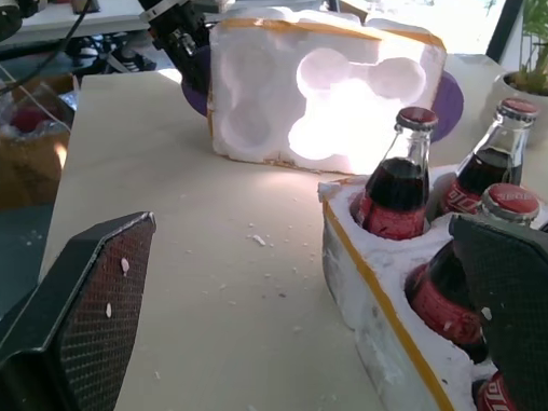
**Tell me the distance from the viewpoint to the spot at pixel x=204, y=42. (in centimeters)**
approximately 50.8 cm

**Need the closer of the spot at pixel x=475, y=183 and the spot at pixel x=332, y=161 to the camera.**
the spot at pixel x=475, y=183

**How far is the spot at pixel x=174, y=1 from me, looking through this camera? (in centimeters)**
approximately 47.0 cm

**Next: the spot at pixel x=91, y=314 or the spot at pixel x=233, y=18, which is closer to the camera?**
the spot at pixel x=91, y=314

**Has the spot at pixel x=329, y=367 got more than 90 cm of space between it and the camera?**
no

**distance from the spot at pixel x=329, y=367 to the spot at pixel x=91, y=314? (in centimeters)**
approximately 32.2 cm

